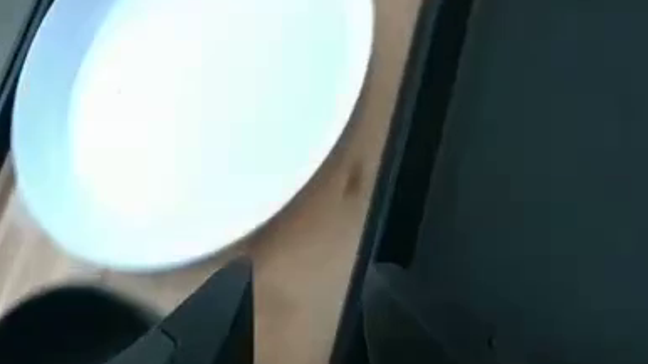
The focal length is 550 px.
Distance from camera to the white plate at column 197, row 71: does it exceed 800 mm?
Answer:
No.
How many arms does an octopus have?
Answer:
An octopus has eight arms.
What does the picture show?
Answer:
A blurry close view of a bright white plate on a wooden surface, with a large dark object to the right and dark gripper fingers at the bottom.
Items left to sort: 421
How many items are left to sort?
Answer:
There are 421 items left to sort.
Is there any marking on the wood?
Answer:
Yes, there is a small darker brown spot that looks like a knot.
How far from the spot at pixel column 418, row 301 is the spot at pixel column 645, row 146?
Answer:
About 262 mm.
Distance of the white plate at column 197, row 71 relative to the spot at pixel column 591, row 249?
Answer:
About 284 mm.
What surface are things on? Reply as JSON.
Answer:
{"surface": "light brown wood"}
